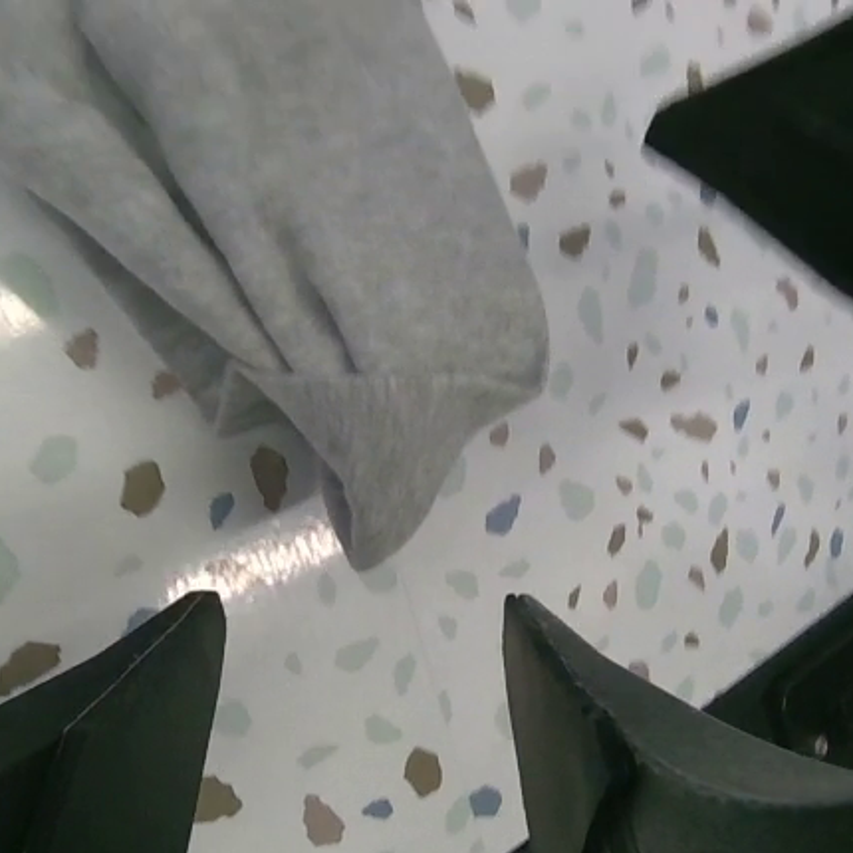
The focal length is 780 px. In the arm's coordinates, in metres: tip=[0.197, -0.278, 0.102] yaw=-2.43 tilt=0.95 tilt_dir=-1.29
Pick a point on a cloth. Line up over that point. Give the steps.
Cloth: at (268, 163)
Spot straight below the gripper: (208, 560)
Error right in the picture ≈ -0.003 m
Error up in the picture ≈ 0.100 m
Picture right, in the arm's axes = (cos(yaw), sin(yaw)) = (cos(-2.43), sin(-2.43)) = (-0.757, -0.653)
Picture up, in the arm's axes = (-sin(yaw), cos(yaw)) = (0.653, -0.757)
Move = error right × picture right + error up × picture up = -0.003 × (-0.757, -0.653) + 0.100 × (0.653, -0.757) = (0.068, -0.074) m
Goal = tip + move = (0.197, -0.278) + (0.068, -0.074) = (0.265, -0.352) m
Length of the move = √(0.068² + (-0.074)²) = 0.100 m
Lined up already (within 0.02 m)? 0.100 ≥ 0.02, so no
